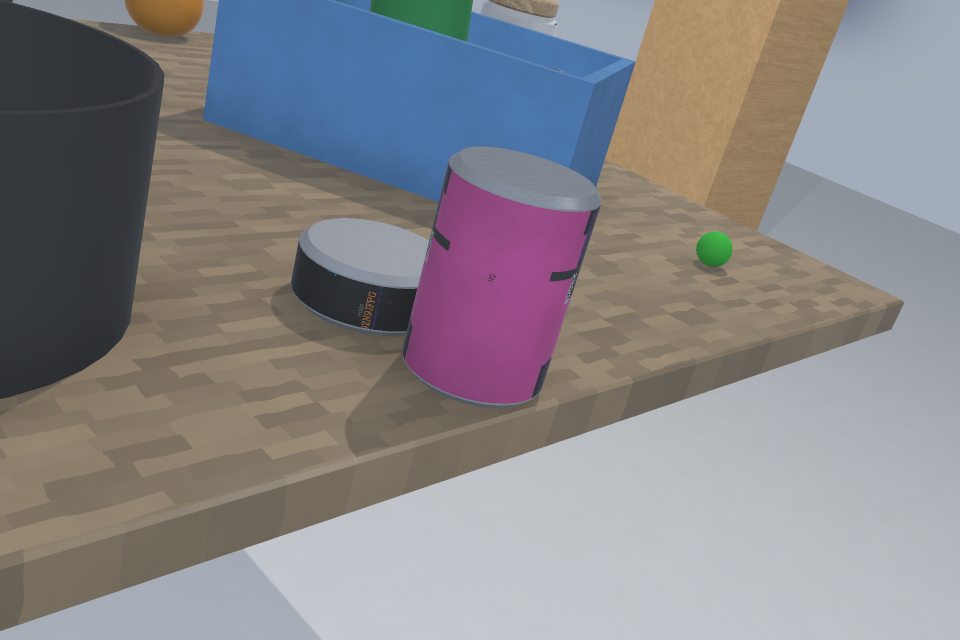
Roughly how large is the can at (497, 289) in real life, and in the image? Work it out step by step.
True span ≈ 12.5 cm
Endpoints: (469, 404), (531, 155)
Span in the image = √((531 − 469)² + (404 − 155)²) = 257 px
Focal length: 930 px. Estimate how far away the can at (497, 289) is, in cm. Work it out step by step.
Distance = focal length × true span ÷ span in the image = 930 × 12.5 ÷ 257 = 45.2 cm
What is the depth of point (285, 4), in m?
0.71
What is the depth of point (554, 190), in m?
0.42
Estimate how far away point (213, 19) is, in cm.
492.5
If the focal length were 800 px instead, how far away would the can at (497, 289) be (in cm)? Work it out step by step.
Distance = focal length × true span ÷ span in the image = 800 × 12.5 ÷ 257 = 38.9 cm
